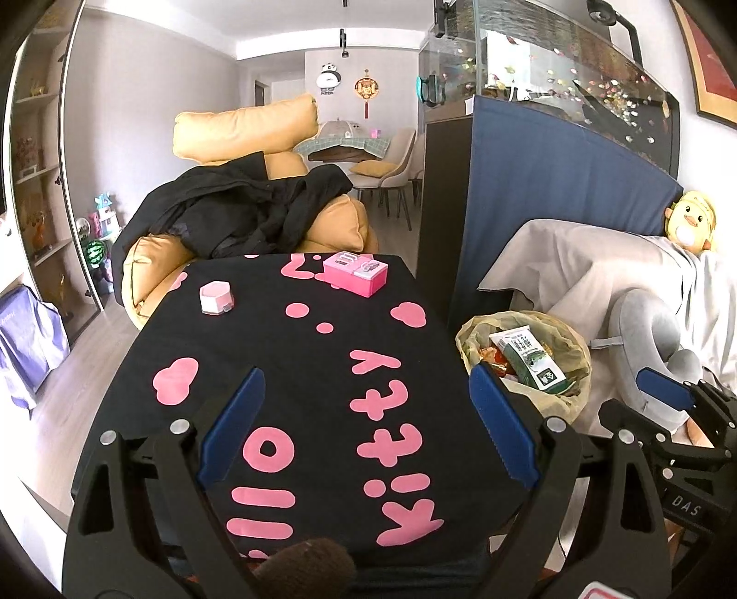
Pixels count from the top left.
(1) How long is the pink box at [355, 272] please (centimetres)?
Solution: 12.7 centimeters
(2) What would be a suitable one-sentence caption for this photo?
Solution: A robot gripper reaches over a black table cover with pink lettering in a cosy living room.
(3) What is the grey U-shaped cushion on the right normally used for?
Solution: Supporting the neck while resting or travelling
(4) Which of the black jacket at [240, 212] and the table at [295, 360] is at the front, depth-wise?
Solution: The table
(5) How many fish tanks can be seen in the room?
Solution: One
